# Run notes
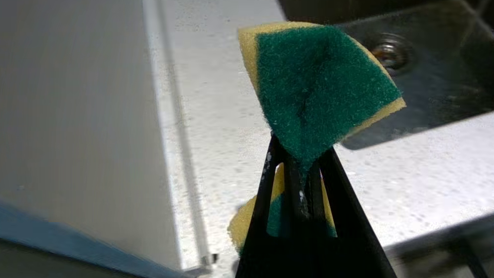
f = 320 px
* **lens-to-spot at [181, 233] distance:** 0.280 m
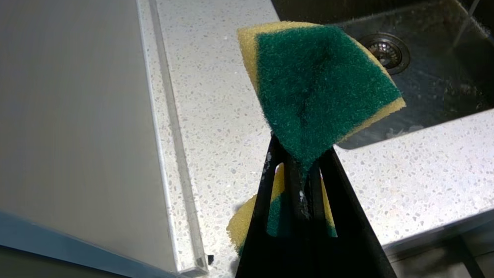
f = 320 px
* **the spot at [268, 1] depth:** 0.455 m
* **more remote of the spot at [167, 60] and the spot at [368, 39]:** the spot at [368, 39]
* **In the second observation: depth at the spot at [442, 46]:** 0.558 m
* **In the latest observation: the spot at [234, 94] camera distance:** 0.376 m
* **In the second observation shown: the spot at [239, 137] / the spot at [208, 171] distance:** 0.050 m
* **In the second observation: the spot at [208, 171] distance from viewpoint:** 0.328 m
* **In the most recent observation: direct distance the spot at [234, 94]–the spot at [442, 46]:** 0.425 m
